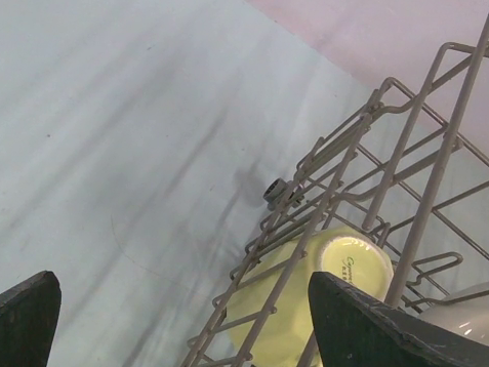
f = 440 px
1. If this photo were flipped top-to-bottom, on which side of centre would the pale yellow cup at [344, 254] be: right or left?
right
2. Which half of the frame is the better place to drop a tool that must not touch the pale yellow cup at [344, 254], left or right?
left
